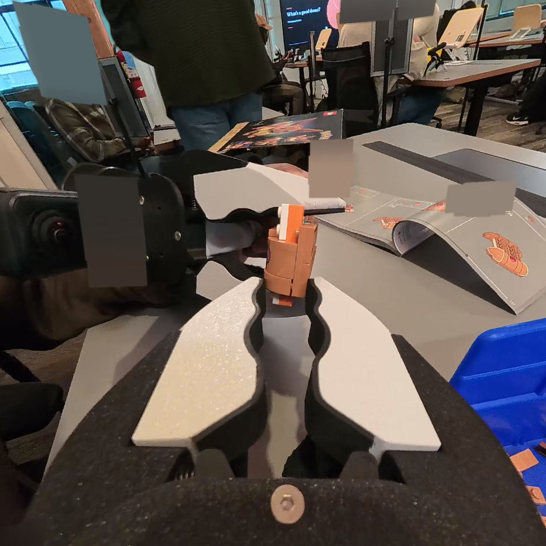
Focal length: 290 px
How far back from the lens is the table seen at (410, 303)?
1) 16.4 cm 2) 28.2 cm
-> 2
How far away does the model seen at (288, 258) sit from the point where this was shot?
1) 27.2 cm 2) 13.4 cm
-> 2
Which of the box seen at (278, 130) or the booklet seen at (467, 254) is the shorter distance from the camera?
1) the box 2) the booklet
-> 2
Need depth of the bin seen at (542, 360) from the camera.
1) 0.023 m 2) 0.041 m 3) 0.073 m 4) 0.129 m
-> 4
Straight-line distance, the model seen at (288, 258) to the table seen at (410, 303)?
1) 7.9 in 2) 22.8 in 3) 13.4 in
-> 1
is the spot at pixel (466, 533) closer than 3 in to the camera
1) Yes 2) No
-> 1
